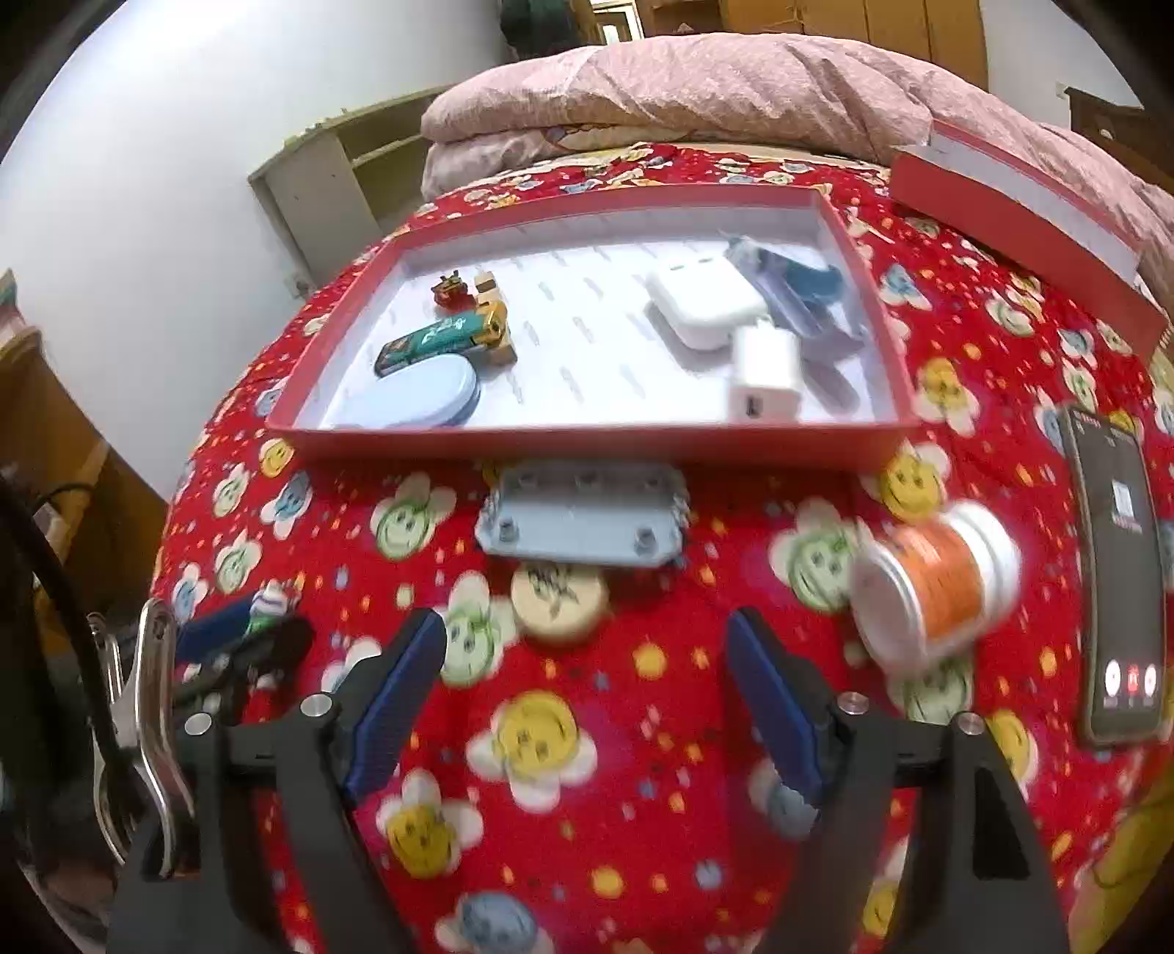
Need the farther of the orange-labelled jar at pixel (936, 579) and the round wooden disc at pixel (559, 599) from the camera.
The round wooden disc is further.

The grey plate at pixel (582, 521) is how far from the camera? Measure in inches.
Roughly 5.8 in from the viewpoint.

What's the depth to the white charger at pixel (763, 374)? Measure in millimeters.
Depth: 141 mm.

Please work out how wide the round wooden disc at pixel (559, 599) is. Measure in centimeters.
That'd be about 3.0 cm.

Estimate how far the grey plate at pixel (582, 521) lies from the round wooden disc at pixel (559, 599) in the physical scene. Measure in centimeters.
Estimated: 2.7 cm.

